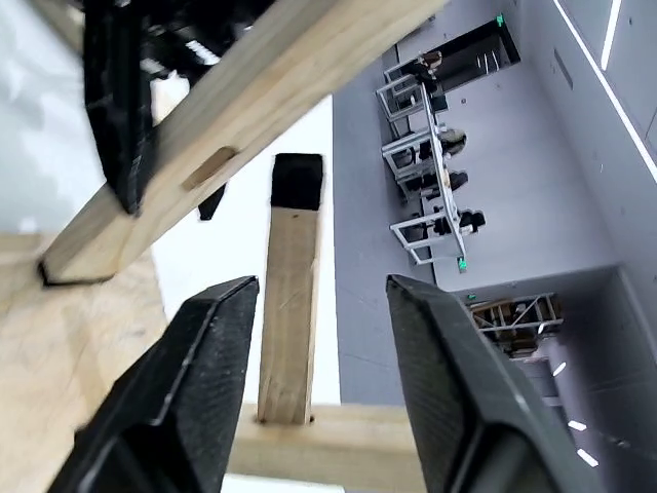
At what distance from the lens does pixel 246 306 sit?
8.9 cm

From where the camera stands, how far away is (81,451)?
0.055 metres

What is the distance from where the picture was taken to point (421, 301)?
7.2cm

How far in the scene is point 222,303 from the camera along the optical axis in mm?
72

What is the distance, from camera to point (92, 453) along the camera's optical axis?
0.179ft

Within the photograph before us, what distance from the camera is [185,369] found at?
0.193 feet

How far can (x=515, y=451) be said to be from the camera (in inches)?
2.22

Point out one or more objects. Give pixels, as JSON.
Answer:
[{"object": "crossbar", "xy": [294, 308]}]

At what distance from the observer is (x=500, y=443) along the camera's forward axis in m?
0.057

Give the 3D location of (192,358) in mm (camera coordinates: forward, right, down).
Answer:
(60, -25, 18)
